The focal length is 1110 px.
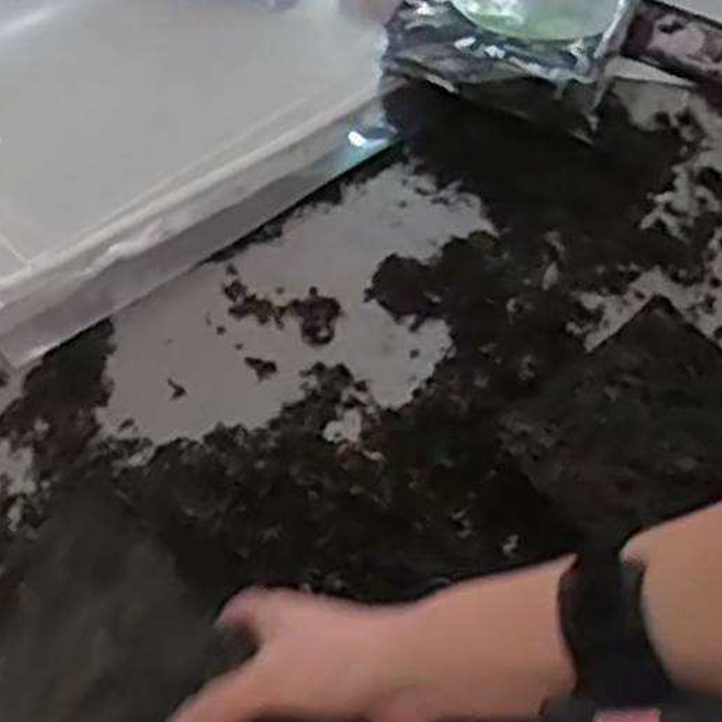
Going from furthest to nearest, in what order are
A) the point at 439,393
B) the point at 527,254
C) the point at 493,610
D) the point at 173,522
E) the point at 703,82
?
the point at 703,82
the point at 527,254
the point at 439,393
the point at 173,522
the point at 493,610

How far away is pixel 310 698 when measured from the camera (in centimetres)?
50.1

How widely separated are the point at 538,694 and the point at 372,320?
1.430ft

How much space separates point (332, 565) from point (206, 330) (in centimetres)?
22.4

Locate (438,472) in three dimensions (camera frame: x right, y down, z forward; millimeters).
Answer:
(54, 77, 785)

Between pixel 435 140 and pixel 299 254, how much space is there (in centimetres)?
21.2

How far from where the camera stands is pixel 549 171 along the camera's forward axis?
99.9 centimetres

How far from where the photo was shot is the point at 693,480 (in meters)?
0.743

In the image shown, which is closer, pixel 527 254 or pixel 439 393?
pixel 439 393

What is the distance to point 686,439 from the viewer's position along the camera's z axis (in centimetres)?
76.0

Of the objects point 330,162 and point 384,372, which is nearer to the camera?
point 384,372

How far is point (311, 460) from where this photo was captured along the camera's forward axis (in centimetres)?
78.7

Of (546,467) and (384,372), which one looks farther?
(384,372)

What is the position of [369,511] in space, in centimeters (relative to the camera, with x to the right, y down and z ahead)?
(0.5, 10.1, 75.7)

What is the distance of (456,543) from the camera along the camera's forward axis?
2.517 feet

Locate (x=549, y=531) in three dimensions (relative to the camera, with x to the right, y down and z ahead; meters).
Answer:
(0.124, 0.111, 0.745)

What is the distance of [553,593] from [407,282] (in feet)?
1.430

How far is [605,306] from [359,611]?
434mm

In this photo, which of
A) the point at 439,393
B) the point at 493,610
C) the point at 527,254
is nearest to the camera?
the point at 493,610

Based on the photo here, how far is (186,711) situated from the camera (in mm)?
524

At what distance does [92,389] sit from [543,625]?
456 mm

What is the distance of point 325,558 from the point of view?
0.729 metres

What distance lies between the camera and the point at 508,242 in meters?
0.911
